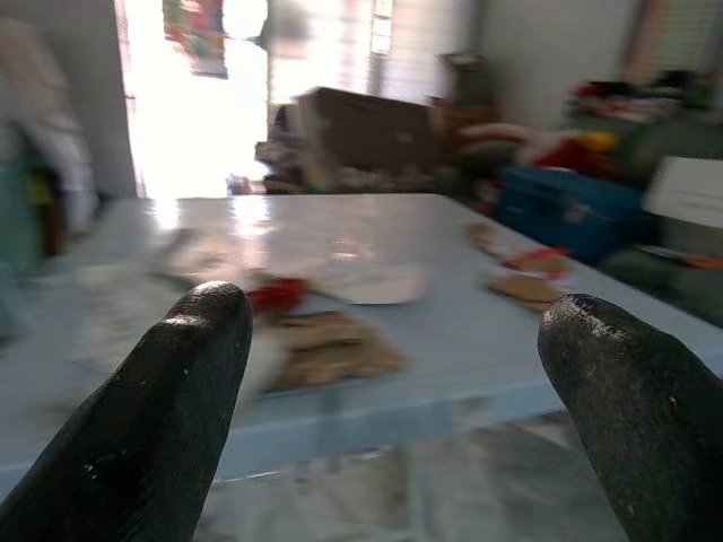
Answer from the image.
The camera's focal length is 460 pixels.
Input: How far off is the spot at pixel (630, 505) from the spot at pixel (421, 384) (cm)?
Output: 35 centimetres
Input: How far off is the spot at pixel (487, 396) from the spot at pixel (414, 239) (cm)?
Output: 46 centimetres
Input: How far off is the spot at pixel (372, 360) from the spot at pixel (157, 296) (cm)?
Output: 21 centimetres
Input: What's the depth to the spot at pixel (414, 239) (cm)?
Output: 84 centimetres
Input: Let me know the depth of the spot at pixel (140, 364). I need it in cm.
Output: 7 centimetres
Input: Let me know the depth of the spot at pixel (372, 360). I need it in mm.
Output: 420 millimetres
